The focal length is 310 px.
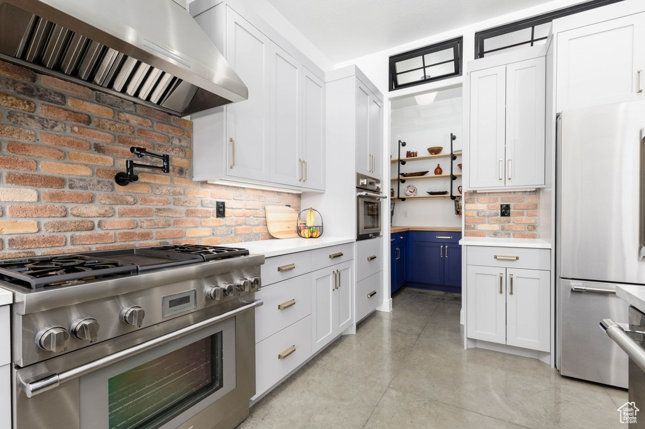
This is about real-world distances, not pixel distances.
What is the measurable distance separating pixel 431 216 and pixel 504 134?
2489mm

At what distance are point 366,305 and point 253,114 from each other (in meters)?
2.12

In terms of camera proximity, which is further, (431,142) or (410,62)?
(431,142)

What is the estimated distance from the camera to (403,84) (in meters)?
3.64

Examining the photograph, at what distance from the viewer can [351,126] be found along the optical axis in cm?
296

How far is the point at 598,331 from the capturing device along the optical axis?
203cm

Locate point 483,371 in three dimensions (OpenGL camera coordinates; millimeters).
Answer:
(1147, -1122, -2211)

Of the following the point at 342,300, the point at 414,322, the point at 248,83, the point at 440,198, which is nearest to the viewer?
the point at 248,83

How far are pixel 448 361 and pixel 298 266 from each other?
1.39m

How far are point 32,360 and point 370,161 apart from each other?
9.67 feet

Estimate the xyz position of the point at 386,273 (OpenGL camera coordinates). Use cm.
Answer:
(75, -70, -364)

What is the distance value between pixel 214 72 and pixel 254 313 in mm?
1252

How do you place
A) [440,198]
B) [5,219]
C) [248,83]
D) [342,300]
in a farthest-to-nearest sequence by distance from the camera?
[440,198] > [342,300] > [248,83] > [5,219]

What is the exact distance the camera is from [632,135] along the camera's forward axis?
1.95m

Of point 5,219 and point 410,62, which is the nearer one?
point 5,219

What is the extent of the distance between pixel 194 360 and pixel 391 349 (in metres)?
1.71

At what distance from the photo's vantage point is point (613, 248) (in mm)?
1989

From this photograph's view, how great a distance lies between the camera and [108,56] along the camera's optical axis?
1.41 meters

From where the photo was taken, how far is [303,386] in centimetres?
202

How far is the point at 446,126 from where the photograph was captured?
16.3ft

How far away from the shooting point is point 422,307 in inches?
147

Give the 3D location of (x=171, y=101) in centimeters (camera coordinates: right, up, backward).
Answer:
(-90, 67, -184)

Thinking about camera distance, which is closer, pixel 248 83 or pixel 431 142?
pixel 248 83
